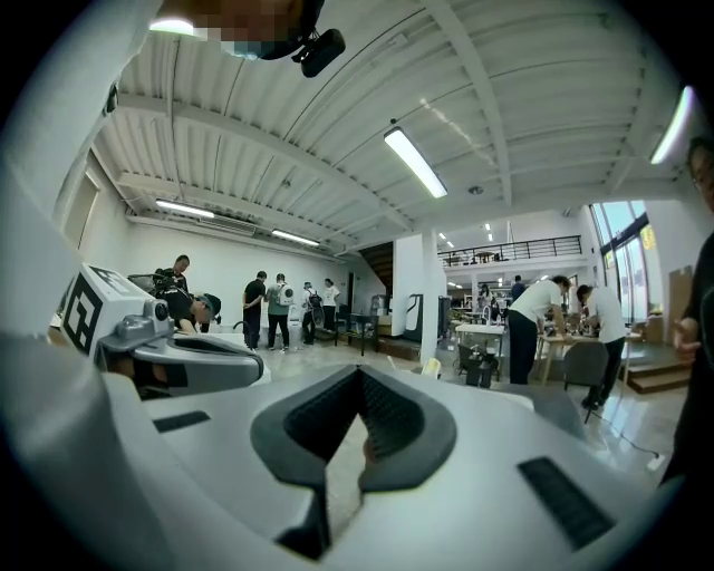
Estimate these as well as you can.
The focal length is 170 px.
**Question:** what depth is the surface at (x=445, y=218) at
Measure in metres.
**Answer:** 2.721 metres

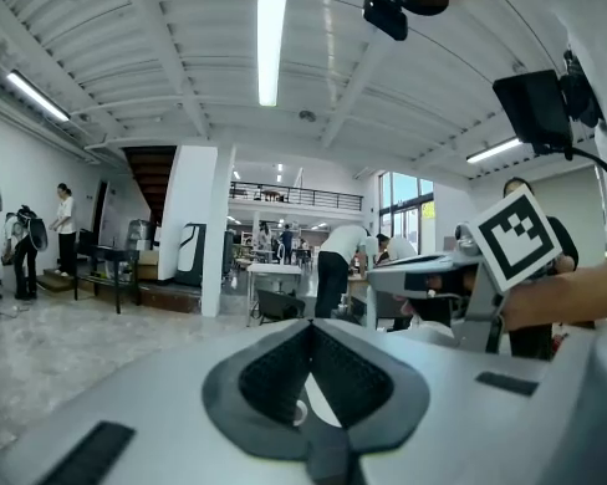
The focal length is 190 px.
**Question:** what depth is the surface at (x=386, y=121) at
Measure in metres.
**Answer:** 2.089 metres

